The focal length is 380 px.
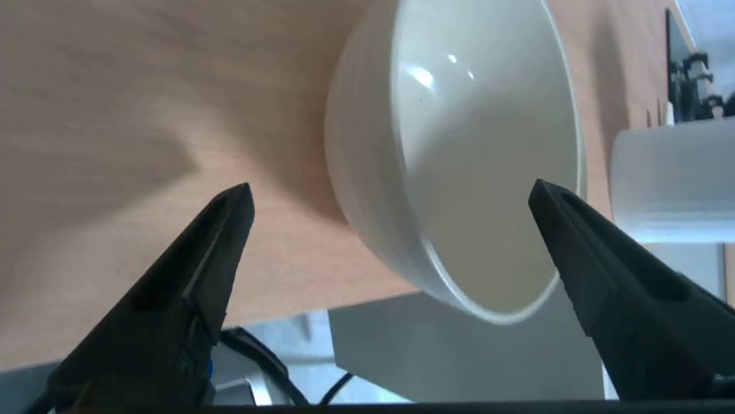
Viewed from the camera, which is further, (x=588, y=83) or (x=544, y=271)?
(x=588, y=83)

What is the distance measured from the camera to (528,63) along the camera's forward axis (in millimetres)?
176

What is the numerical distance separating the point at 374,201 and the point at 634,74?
0.67 meters

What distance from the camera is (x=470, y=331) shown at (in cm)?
64.8

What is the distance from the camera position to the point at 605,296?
8.5 cm

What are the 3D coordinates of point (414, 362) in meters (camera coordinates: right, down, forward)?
(0.098, 0.310, 0.766)

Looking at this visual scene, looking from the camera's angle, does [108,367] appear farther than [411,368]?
No

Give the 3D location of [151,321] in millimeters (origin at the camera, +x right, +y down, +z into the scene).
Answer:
(-42, 22, 73)

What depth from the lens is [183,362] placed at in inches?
2.93

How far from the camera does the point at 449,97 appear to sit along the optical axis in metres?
0.19

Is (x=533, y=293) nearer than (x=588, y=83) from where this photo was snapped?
Yes

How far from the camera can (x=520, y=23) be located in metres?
0.16

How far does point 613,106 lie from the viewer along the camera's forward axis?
1.663ft

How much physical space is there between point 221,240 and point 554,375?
23.91 inches

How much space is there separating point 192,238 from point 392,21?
3.02 inches

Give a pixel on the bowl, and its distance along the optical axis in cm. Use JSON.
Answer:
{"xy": [461, 150], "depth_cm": 20.2}

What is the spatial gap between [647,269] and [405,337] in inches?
28.60

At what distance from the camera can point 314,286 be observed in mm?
168
